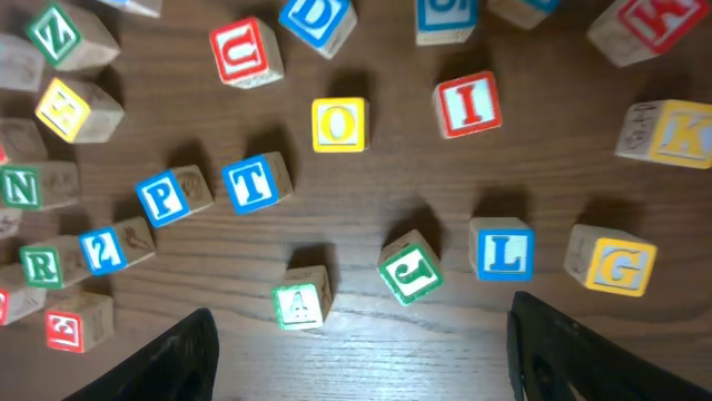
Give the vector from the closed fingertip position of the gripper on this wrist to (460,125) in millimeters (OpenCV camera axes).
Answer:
(58, -74, 100)

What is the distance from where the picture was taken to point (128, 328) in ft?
0.939

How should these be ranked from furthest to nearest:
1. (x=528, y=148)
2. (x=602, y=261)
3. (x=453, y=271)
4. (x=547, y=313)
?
(x=453, y=271) > (x=528, y=148) > (x=602, y=261) > (x=547, y=313)

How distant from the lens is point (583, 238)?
20.8 centimetres

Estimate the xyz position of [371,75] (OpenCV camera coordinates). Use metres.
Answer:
(0.012, -0.077, 0.226)

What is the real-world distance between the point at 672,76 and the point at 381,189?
178mm

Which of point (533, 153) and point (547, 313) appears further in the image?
point (533, 153)

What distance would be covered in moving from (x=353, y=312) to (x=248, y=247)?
8.8cm

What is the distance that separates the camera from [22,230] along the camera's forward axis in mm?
284

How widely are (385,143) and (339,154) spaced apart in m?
0.031

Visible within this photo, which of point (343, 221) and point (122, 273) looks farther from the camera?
point (122, 273)

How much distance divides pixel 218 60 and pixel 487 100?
0.152 metres

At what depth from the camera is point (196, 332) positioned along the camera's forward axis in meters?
0.083

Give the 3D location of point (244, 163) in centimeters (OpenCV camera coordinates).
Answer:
(-6.5, -2.1, 21.6)

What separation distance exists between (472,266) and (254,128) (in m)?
0.172

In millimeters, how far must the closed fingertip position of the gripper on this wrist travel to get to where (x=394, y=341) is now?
176

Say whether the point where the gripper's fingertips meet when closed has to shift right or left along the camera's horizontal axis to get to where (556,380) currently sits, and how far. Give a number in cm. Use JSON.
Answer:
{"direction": "right", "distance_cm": 4.5}

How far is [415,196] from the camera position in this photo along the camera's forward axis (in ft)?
0.771

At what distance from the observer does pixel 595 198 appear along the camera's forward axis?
21.9cm

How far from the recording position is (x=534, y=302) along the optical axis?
0.084 meters

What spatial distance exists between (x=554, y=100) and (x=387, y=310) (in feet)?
0.559

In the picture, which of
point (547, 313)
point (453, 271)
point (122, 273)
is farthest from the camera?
point (122, 273)

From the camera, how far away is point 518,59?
212 millimetres

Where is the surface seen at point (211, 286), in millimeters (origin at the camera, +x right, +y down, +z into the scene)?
(-105, 66, 269)

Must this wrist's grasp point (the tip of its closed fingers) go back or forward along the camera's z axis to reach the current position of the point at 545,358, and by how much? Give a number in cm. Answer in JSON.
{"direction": "back", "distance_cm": 1.7}

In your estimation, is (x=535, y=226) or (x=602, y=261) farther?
(x=535, y=226)

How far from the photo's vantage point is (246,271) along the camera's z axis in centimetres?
26.2
